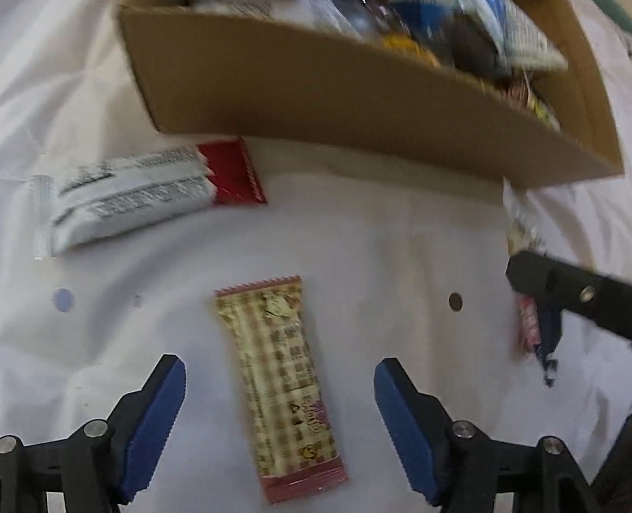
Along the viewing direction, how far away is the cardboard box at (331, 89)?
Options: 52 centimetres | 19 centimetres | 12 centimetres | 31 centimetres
12 centimetres
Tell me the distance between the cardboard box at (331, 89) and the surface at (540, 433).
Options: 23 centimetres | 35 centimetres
23 centimetres
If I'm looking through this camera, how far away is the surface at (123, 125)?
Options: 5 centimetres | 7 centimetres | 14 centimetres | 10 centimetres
14 centimetres
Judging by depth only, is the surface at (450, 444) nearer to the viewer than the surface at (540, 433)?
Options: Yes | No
Yes
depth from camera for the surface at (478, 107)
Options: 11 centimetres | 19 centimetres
11 centimetres
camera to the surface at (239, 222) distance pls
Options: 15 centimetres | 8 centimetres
15 centimetres
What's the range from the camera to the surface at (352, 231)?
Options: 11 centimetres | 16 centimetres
16 centimetres
